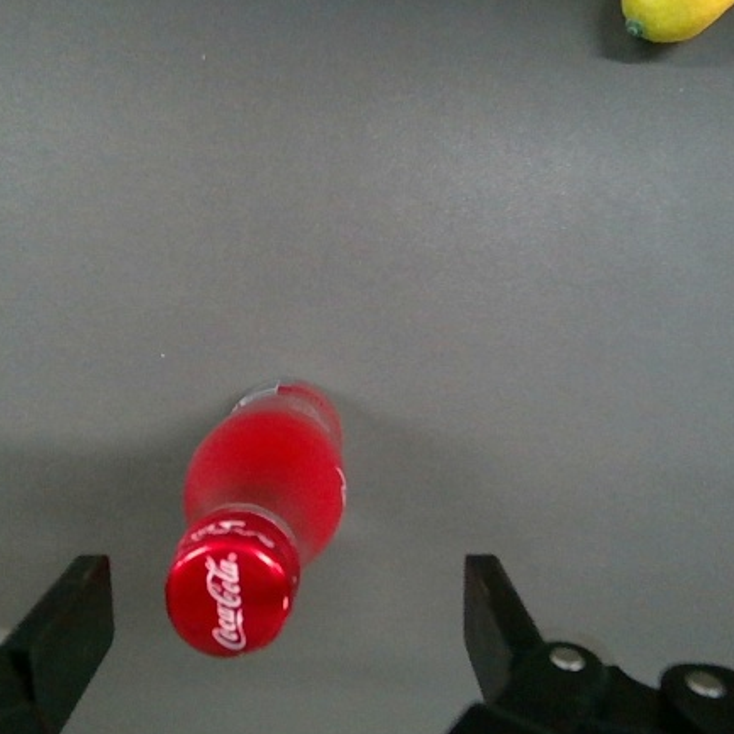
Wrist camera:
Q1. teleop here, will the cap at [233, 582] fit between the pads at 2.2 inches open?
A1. yes

